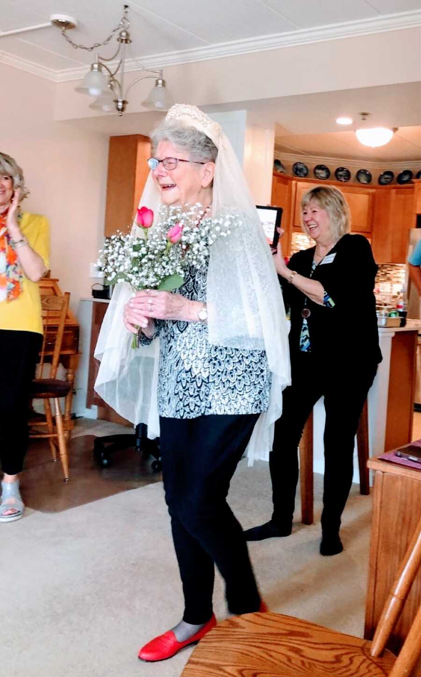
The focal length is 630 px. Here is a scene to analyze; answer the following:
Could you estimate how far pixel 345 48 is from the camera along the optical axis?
11.3ft

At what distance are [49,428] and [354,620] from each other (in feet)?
7.91

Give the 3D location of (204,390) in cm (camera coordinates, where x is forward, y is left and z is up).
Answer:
(154, 1, -13)

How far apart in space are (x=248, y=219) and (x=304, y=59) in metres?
2.40

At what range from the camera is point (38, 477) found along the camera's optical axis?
11.0ft

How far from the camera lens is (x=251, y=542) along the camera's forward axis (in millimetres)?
2621

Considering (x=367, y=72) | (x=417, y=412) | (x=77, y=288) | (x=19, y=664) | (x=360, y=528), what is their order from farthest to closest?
(x=417, y=412) → (x=77, y=288) → (x=367, y=72) → (x=360, y=528) → (x=19, y=664)

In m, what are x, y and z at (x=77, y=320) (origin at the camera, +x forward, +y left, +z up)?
(4.83, 1.02, 0.14)

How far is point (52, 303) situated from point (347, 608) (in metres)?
2.22

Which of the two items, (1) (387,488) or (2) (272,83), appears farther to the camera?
(2) (272,83)

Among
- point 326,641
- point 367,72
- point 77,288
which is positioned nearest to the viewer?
point 326,641

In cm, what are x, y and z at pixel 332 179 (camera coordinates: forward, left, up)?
(721, -139, 181)

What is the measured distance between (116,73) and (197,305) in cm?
329

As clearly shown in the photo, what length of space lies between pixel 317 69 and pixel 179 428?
2.67 meters

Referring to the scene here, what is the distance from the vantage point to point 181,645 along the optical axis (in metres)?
1.74

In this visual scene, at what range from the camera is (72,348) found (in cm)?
432

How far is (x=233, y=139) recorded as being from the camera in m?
4.09

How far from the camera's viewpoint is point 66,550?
7.93 ft

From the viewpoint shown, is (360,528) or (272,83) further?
(272,83)

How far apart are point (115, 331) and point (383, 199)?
235 inches

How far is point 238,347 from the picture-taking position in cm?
153

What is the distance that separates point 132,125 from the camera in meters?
4.70

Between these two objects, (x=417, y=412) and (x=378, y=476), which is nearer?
(x=378, y=476)
